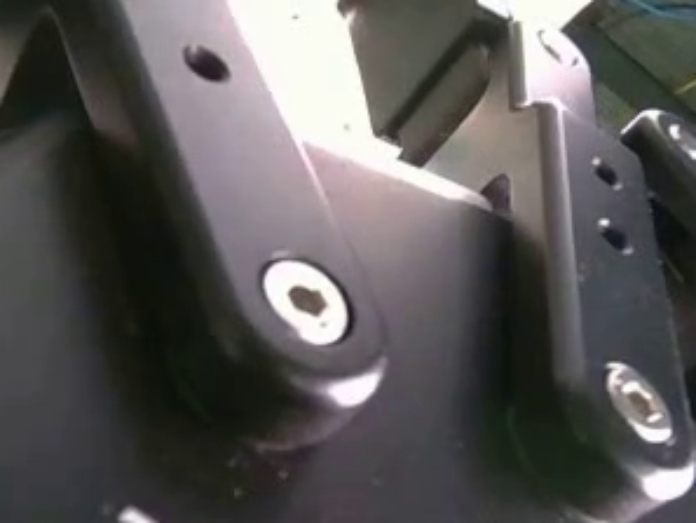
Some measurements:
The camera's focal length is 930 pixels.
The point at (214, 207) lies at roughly 0.077 m from the camera.
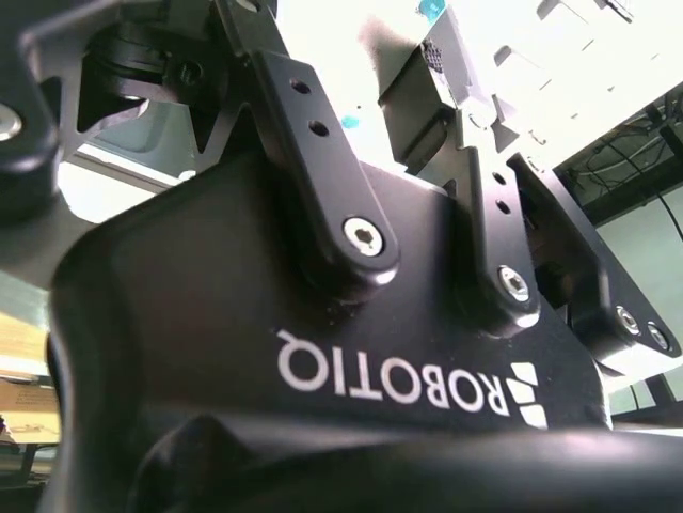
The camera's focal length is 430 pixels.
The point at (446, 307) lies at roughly 0.087 m from the camera.
